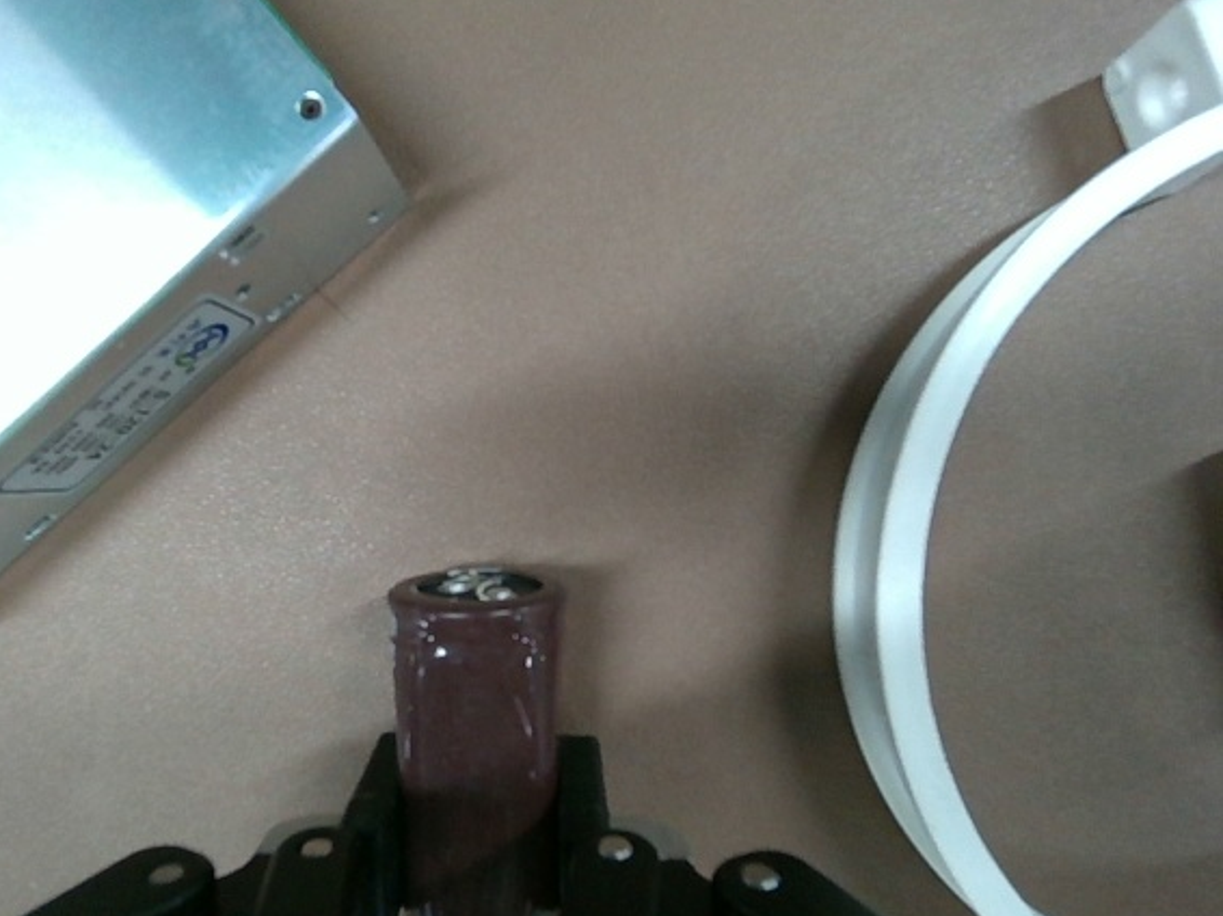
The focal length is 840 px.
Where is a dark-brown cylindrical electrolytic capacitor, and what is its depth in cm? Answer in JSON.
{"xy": [476, 640], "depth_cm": 12.9}
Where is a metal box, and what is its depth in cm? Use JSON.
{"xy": [106, 173], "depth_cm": 12.2}
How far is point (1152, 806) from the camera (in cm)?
15.5
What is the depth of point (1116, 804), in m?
0.155
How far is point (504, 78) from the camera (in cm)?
15.8
